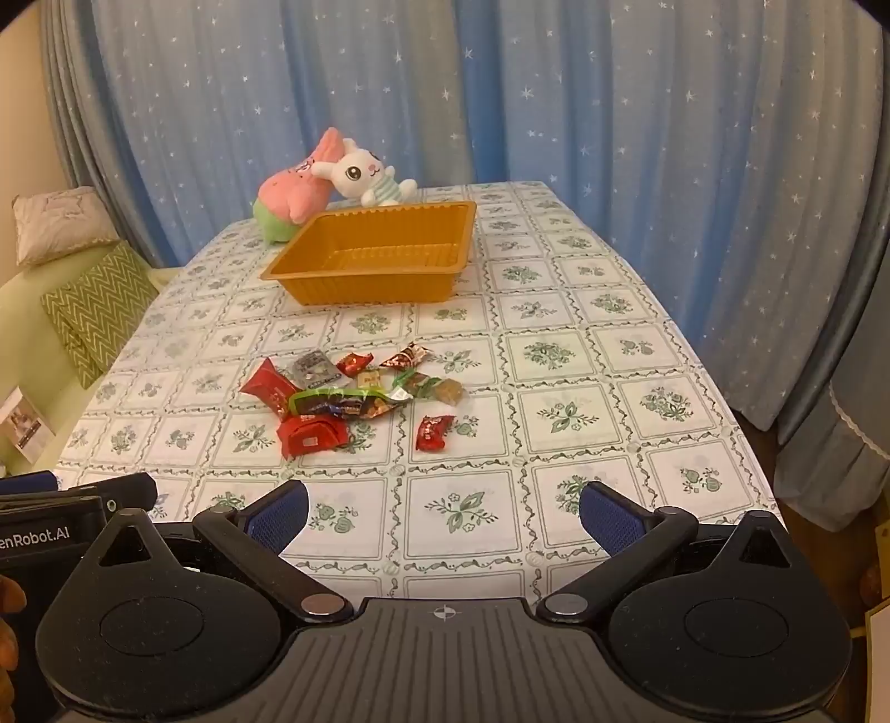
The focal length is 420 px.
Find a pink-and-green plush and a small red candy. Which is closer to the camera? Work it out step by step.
Pink-and-green plush: at (292, 197), depth ~ 65.9 cm
Small red candy: at (431, 432), depth ~ 34.7 cm
Comparison: 34.7 < 65.9
Closer to the camera: small red candy
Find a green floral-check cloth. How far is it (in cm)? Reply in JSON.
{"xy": [582, 382], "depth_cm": 39.2}
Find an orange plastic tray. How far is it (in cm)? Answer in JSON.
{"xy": [384, 254], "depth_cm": 63.0}
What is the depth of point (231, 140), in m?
0.95
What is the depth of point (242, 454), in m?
0.37
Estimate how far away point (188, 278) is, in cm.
68.8
